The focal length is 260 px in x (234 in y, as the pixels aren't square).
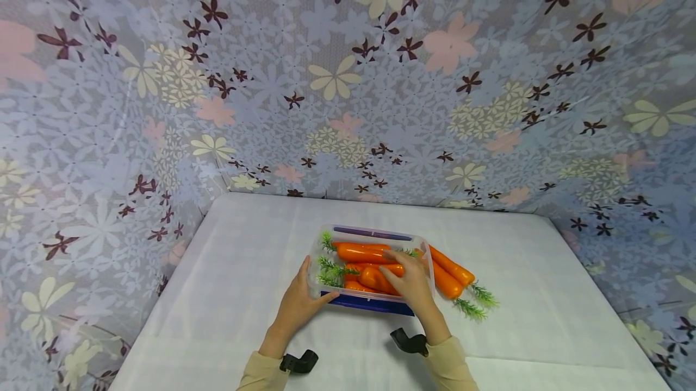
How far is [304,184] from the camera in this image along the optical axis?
0.754 m

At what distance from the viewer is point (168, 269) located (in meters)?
0.610

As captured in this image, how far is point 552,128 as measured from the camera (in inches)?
22.07

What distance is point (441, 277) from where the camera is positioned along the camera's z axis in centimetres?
60.5

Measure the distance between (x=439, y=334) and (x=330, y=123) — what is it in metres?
0.468

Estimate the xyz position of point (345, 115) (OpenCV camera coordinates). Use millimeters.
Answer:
(11, -178, 527)

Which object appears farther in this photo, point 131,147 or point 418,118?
point 418,118

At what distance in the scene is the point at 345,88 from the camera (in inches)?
18.77

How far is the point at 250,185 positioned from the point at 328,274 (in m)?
0.393

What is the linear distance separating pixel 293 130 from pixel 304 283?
357 millimetres

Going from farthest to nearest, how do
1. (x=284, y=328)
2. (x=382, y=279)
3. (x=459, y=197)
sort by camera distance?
(x=459, y=197), (x=382, y=279), (x=284, y=328)

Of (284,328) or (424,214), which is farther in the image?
(424,214)

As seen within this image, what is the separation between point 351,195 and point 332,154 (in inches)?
8.14

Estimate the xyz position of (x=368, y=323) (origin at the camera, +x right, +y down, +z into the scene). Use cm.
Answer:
(5.8, 29.6, 54.7)

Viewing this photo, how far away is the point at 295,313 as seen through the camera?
486mm

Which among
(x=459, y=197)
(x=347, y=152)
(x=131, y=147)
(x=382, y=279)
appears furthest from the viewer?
(x=459, y=197)

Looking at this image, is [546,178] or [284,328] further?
[546,178]

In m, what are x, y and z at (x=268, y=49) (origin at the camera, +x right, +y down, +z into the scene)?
(-0.117, -0.265, 0.431)

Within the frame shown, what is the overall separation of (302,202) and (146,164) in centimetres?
41.7

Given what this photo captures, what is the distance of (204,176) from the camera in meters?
0.701

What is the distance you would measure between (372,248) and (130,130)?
516 mm

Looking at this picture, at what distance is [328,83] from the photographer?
18.64 inches

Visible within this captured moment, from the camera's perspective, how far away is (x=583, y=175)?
637 mm
